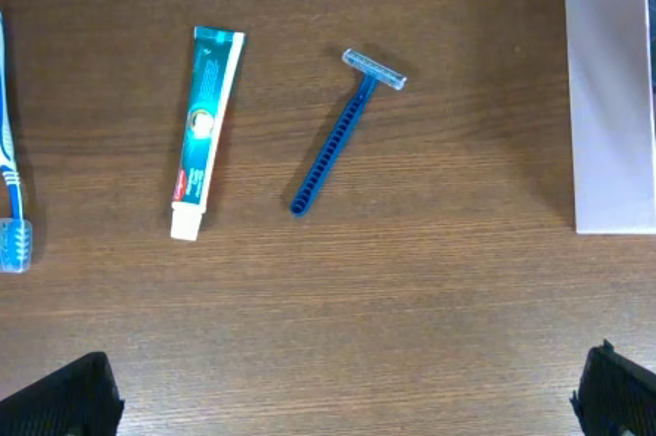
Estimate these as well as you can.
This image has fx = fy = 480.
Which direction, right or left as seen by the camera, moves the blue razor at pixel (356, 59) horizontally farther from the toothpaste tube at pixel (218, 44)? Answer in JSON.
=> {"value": "right"}
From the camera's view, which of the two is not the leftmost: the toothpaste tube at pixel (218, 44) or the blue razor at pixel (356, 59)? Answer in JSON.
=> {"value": "the blue razor"}
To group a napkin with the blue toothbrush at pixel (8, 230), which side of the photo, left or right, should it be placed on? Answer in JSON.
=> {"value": "left"}
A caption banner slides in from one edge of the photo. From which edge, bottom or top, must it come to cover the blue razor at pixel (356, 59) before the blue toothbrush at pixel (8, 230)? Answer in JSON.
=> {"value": "top"}
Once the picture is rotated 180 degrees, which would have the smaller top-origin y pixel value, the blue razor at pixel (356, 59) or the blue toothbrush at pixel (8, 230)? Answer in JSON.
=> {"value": "the blue toothbrush"}
